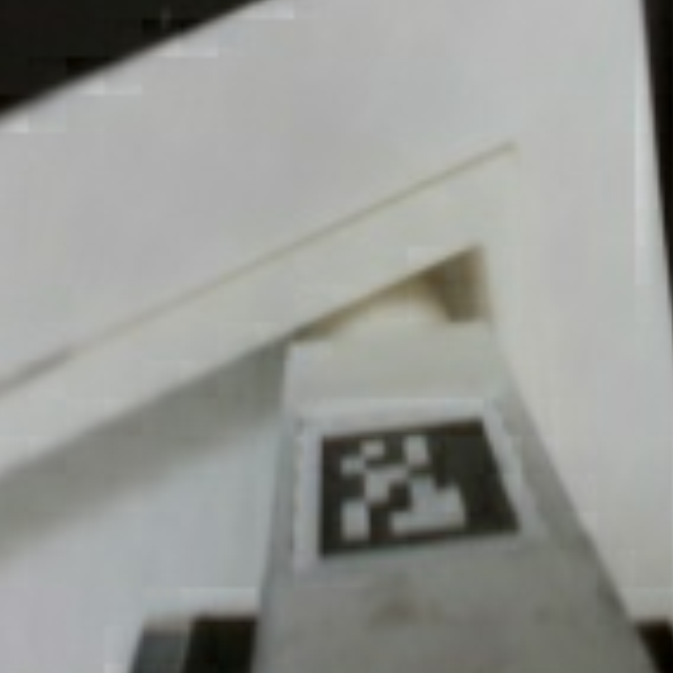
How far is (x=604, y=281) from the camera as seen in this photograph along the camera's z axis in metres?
0.114

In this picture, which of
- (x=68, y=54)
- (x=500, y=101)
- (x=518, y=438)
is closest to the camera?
(x=518, y=438)

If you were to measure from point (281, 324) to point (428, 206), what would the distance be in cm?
2.5

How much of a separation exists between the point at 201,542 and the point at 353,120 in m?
0.063

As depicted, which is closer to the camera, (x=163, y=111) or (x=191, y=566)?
(x=163, y=111)

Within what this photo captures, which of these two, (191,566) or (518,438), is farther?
(191,566)

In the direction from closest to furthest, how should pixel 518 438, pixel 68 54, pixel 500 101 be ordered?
pixel 518 438
pixel 500 101
pixel 68 54

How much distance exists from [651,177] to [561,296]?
0.017 m

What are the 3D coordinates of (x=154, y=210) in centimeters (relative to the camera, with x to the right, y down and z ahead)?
(-2.7, -1.1, 11.3)

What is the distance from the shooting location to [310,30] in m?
0.109

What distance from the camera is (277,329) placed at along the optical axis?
116mm

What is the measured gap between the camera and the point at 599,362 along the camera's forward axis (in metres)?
0.115

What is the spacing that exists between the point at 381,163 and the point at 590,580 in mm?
54

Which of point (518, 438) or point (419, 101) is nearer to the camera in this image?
point (518, 438)

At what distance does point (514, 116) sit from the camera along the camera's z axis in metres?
0.111

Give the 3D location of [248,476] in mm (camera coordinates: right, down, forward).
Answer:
(-17, 15, 147)

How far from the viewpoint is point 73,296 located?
115 mm

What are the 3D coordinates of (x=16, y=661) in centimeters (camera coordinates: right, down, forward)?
(-6.3, 3.6, 15.3)

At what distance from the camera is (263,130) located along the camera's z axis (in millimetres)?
111

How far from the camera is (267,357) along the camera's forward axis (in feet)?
0.470

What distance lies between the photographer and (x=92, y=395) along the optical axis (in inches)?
4.62
